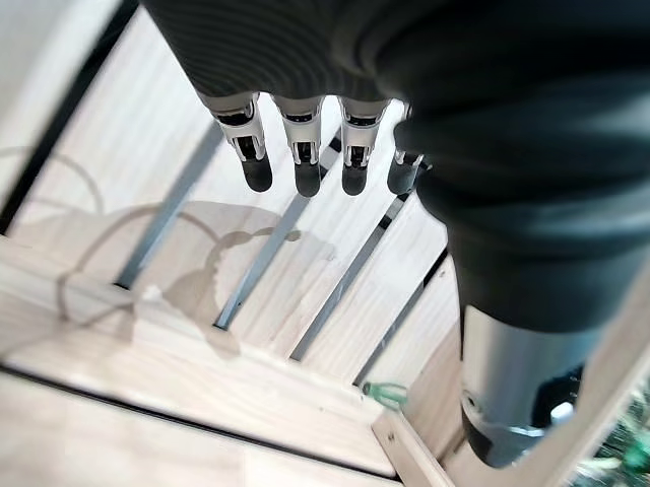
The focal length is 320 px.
the point at x=382, y=464 depth (cm): 25.2
farther from viewpoint the point at x=379, y=213 vs the point at x=314, y=95: point at x=379, y=213
foreground pick, the point at x=442, y=227 vs the point at x=220, y=288: point at x=220, y=288
the point at x=319, y=268 depth (from camera) (cm): 26.3
3D dist the point at x=314, y=95 to the point at x=379, y=213 (cm): 18.9
the point at x=329, y=323 distance from lens (cm): 27.9
Distance (the point at x=220, y=288, the point at x=319, y=268) (cm): 7.8
